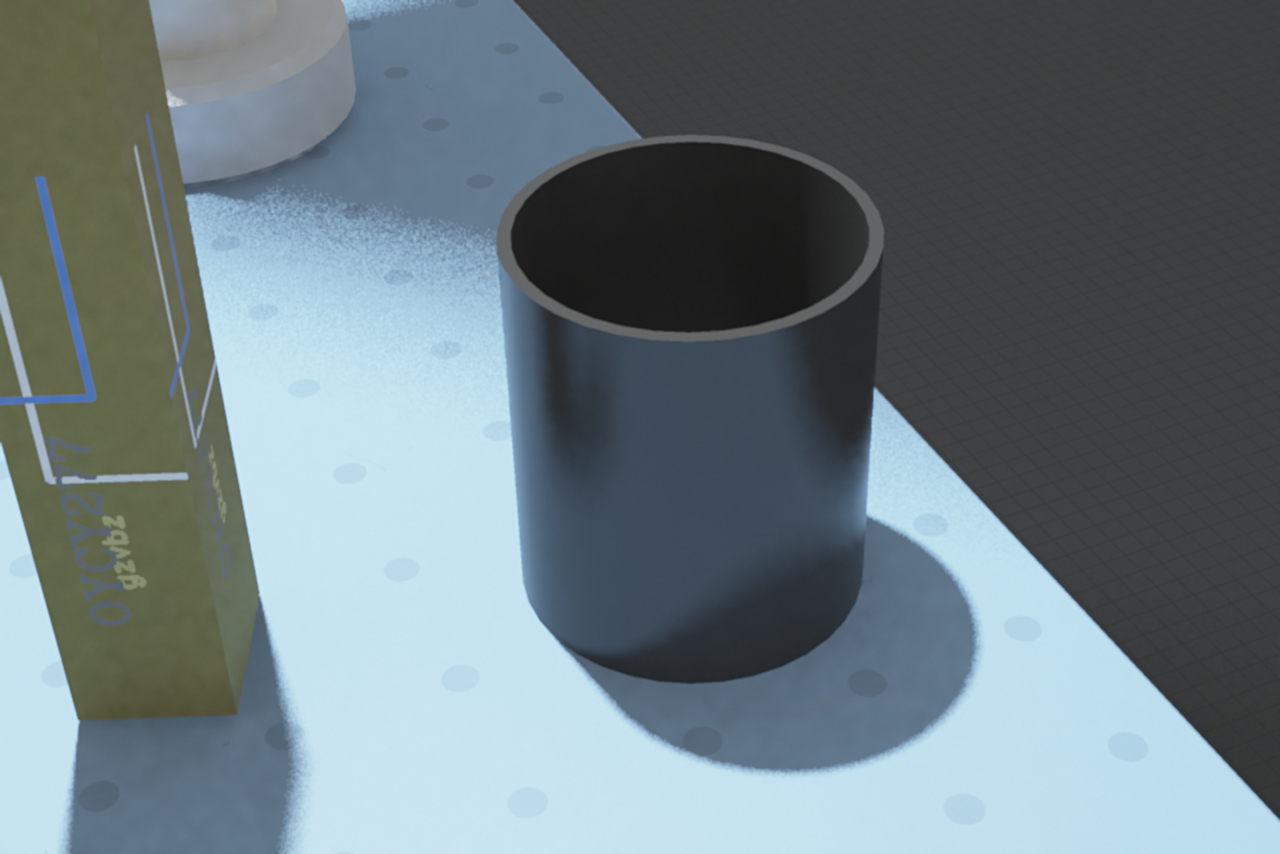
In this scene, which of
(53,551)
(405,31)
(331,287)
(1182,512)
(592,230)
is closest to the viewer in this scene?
(53,551)

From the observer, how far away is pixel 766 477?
0.413m

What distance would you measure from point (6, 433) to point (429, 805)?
116 mm

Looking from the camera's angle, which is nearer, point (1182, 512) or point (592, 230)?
point (592, 230)

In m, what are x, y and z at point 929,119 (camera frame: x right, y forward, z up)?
(0.336, 2.294, 0.357)

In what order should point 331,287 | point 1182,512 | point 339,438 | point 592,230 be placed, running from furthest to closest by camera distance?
1. point 1182,512
2. point 331,287
3. point 339,438
4. point 592,230

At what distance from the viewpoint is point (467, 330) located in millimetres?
559

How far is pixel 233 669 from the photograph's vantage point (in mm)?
438

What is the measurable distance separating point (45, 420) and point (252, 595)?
0.290 ft

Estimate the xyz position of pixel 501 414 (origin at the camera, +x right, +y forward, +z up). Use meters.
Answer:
(-0.037, 0.528, 0.003)

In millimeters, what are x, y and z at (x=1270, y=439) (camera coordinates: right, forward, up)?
(576, 1805, -11)

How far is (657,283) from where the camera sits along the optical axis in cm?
47.4

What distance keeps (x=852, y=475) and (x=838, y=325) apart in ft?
0.150

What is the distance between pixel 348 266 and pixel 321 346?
4.1 cm

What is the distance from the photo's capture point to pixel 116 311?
37.4 cm

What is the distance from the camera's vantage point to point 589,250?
46.1 centimetres

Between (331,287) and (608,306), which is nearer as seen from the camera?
(608,306)

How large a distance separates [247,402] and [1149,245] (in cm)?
167.3

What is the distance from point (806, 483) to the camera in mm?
421

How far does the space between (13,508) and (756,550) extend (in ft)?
0.653

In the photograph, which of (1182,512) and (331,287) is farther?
(1182,512)

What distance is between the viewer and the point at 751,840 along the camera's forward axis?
410mm

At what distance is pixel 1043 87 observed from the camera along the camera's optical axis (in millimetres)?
2350
